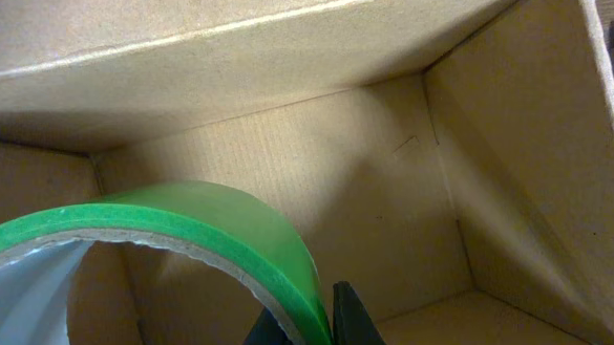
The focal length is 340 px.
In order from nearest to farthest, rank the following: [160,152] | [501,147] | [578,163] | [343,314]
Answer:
[343,314] → [578,163] → [501,147] → [160,152]

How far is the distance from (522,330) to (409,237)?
0.066 metres

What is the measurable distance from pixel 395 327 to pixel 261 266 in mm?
134

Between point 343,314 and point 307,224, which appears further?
point 307,224

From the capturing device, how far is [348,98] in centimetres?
18.8

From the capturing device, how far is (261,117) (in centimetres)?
18.3

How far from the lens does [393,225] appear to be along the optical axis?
0.612 feet

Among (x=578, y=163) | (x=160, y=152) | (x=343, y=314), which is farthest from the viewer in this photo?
(x=160, y=152)

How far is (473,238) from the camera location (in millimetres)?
179

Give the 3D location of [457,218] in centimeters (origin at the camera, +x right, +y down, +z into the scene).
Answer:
(8.5, 2.6, 19.0)

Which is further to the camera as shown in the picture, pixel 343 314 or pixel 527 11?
pixel 527 11

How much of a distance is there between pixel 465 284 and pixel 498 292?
0.067 ft

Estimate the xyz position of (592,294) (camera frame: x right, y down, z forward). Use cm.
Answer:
(10.1, 4.3, 11.5)

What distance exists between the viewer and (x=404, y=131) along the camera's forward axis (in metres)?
0.191

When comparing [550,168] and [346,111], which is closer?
[550,168]

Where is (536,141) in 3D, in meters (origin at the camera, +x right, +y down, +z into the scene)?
(0.089, -0.012, 0.128)

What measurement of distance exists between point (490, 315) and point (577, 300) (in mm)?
44

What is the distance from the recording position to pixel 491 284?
0.172 m

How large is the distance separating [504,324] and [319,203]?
0.339 ft

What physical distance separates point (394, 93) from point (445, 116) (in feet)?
0.101

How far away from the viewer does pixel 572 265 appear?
0.121 meters

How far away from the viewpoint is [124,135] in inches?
6.20

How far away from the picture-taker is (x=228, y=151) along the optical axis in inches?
7.11
